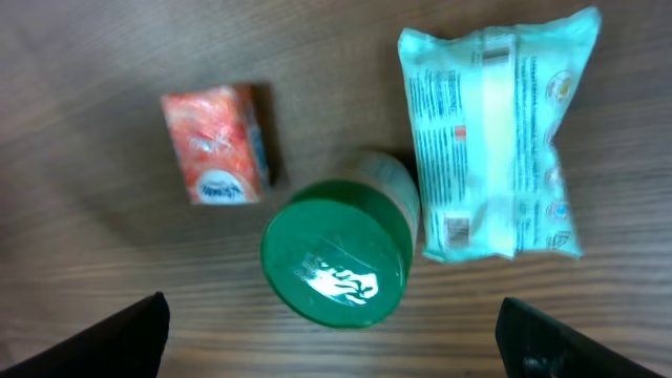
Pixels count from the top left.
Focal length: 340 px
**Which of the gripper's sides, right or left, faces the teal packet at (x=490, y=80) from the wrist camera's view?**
Right

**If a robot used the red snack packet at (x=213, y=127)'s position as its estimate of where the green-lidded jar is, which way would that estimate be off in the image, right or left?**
Left

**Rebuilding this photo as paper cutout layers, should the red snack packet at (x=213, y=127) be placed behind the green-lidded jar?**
Yes

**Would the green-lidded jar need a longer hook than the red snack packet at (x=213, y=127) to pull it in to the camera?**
No

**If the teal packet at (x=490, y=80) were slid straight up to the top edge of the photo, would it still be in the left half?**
No

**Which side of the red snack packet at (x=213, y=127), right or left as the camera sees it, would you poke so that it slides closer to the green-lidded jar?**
Left

